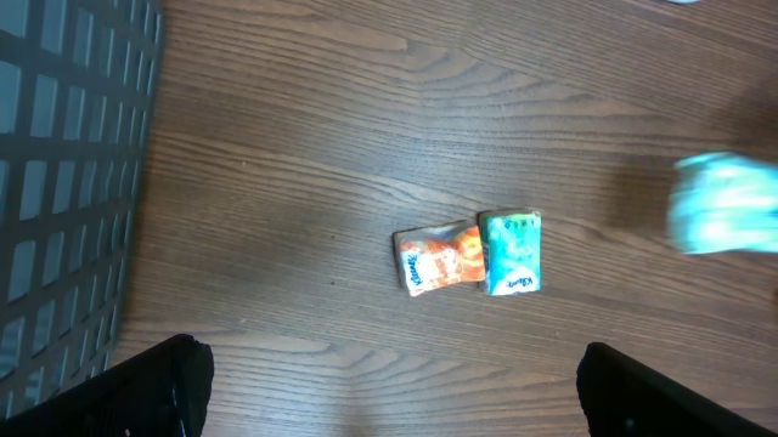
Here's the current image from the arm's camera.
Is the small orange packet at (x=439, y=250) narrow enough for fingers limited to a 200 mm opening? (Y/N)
Y.
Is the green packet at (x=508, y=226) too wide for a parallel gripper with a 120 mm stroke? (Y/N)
N.
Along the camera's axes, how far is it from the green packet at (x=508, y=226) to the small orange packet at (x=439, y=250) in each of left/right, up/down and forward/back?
Left 62 mm; down 21 mm; back 8 mm.
